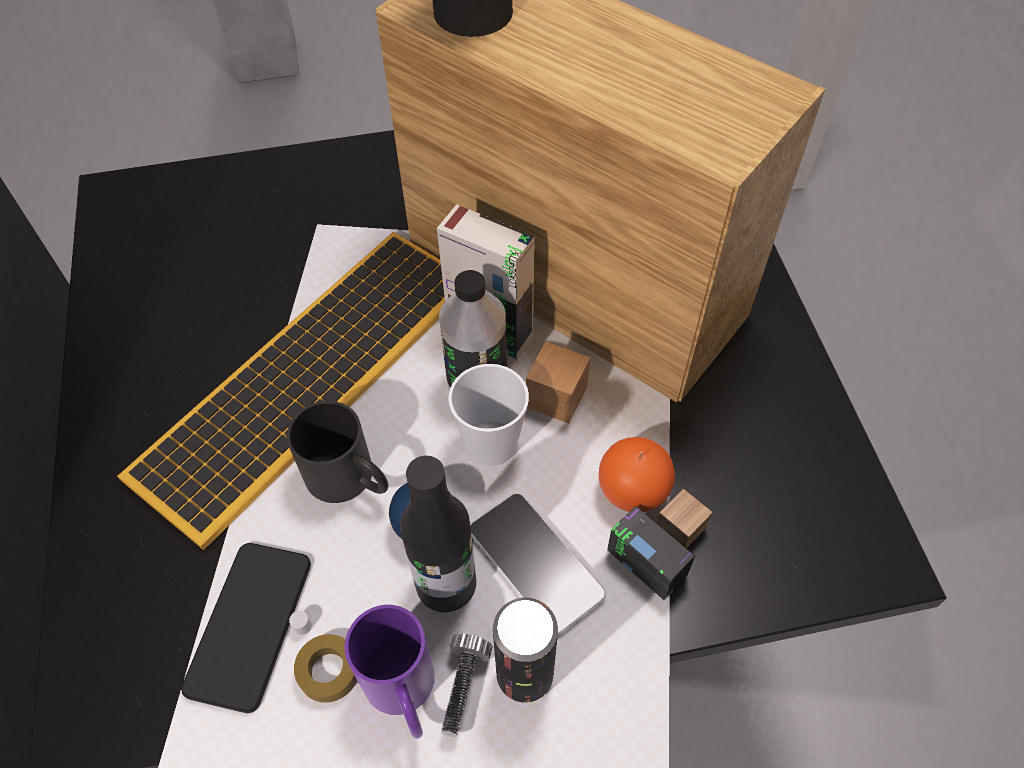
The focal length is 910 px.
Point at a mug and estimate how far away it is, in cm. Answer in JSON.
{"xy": [388, 656], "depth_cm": 85.3}
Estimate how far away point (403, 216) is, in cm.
117.3
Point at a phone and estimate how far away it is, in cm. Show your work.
Location: (536, 560)
Endpoints: (490, 510), (583, 617)
Size in pixels = sqrt((583 - 490)**2 + (617 - 510)**2) = 142 px
Physical size ~ 14.3 cm
Distance = focal length * physical size / size in pixels = 910 * 14.3 / 142 = 91.6 cm
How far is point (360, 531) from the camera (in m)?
0.93
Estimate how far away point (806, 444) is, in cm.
98.1
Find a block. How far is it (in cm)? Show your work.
Location: (557, 381)
Endpoints: (544, 413), (568, 350)
Size in pixels = sqrt((568 - 544)**2 + (413 - 350)**2) = 67 px
Physical size ~ 7.3 cm
Distance = focal length * physical size / size in pixels = 910 * 7.3 / 67 = 99.1 cm
